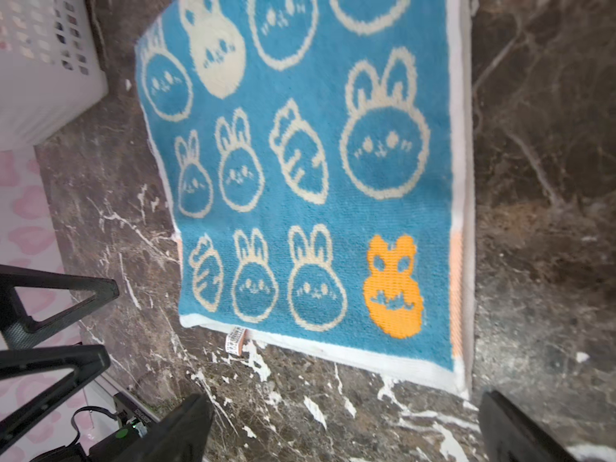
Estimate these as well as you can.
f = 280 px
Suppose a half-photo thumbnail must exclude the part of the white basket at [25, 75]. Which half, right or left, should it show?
right
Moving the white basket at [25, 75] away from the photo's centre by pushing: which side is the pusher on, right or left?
right
